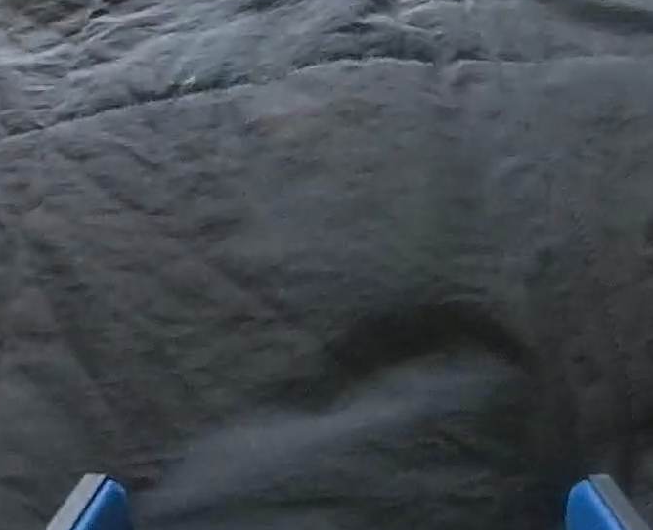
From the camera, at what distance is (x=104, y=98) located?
0.178 metres

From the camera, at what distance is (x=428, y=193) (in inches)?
5.72

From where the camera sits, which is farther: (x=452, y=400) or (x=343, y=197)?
(x=343, y=197)

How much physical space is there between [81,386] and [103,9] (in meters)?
0.156

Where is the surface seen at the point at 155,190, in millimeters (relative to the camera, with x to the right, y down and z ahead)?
(-45, -20, 154)

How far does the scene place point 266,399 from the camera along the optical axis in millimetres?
125

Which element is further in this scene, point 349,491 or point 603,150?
point 603,150

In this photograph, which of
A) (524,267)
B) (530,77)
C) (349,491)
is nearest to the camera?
(349,491)

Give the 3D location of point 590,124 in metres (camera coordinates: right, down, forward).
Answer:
(0.074, -0.041, 0.156)

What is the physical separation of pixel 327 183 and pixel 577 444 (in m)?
0.085

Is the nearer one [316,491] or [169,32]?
[316,491]

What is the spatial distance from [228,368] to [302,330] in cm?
1.8

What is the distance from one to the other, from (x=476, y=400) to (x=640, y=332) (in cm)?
4.3

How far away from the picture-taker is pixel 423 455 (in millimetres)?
114

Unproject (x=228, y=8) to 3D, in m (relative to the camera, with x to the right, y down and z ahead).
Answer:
(-0.035, -0.092, 0.201)

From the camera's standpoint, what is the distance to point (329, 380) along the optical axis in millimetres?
125

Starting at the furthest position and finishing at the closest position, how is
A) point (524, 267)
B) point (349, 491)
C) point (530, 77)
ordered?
point (530, 77) → point (524, 267) → point (349, 491)

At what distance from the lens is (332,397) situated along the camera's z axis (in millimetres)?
123

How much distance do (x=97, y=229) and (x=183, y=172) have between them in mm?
27

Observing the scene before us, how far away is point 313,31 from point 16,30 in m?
0.128

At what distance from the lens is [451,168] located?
0.150m

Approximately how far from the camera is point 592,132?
0.155 m

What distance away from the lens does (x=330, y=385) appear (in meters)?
0.124
